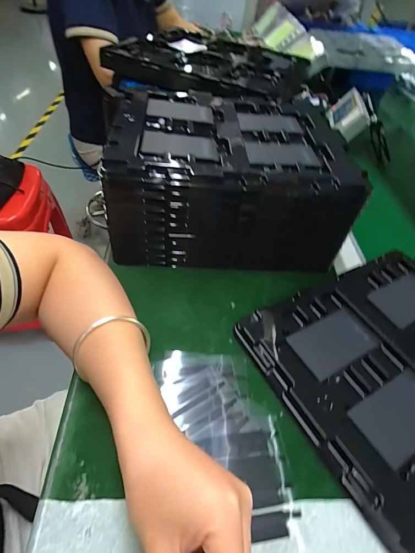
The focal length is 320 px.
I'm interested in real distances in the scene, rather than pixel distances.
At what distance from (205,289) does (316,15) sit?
1270 millimetres

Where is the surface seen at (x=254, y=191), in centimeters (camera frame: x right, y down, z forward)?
(4.7, -8.6, 32.2)

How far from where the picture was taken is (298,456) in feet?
0.89

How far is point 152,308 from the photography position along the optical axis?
0.35m

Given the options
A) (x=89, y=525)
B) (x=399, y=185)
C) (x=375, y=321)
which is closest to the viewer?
(x=89, y=525)

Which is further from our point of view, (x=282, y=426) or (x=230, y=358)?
(x=230, y=358)

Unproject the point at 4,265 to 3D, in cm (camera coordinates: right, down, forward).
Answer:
(-16.0, -0.9, 25.3)

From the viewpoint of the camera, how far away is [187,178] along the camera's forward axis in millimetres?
309

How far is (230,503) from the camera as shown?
173 mm

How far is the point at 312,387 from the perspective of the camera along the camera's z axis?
293 millimetres

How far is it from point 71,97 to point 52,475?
3.176 ft

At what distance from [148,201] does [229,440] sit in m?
0.23

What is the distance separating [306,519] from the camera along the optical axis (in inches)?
9.53

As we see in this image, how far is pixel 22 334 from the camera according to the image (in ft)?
3.42

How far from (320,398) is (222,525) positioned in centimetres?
15.0

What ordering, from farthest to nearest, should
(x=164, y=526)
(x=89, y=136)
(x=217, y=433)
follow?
(x=89, y=136) → (x=217, y=433) → (x=164, y=526)

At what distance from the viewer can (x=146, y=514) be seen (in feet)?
0.60

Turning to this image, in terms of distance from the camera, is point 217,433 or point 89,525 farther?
point 217,433

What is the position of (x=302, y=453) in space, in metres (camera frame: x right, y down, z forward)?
(0.080, 0.150, 0.272)

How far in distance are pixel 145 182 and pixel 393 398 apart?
310 millimetres

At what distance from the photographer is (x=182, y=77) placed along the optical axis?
52.1cm

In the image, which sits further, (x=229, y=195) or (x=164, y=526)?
(x=229, y=195)

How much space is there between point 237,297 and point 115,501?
0.22 metres
